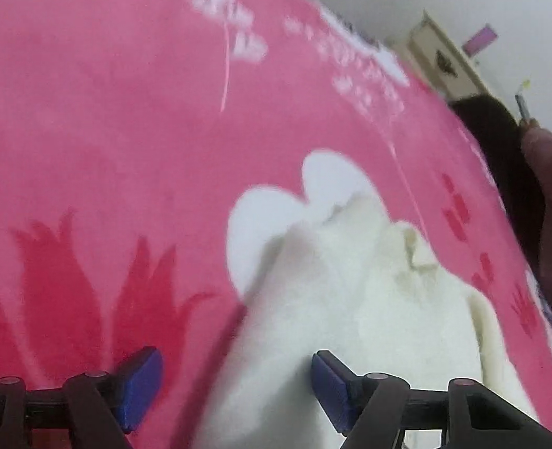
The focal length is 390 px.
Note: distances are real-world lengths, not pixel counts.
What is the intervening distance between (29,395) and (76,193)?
0.107m

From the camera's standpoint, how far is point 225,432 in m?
0.127

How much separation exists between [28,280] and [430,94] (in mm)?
769

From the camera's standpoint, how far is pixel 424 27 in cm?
133.5

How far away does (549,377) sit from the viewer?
1.500 feet

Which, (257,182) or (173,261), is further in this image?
(257,182)

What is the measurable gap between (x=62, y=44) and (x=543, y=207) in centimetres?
81.7

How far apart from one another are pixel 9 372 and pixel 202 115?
0.624 feet

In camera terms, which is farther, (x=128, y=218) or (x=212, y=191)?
(x=212, y=191)

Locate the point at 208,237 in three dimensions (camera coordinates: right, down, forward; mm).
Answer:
(-34, 7, 198)

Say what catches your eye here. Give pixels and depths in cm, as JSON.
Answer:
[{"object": "pink blanket", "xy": [51, 139], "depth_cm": 16.9}]

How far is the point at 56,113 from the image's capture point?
7.03 inches

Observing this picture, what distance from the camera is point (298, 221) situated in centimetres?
25.0

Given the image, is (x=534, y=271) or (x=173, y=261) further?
(x=534, y=271)

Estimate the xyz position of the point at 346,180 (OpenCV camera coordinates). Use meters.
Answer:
(0.057, -0.036, 0.316)

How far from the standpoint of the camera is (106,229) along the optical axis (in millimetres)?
164

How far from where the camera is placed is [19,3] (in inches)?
7.86

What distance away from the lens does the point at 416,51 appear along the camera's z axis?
4.422ft
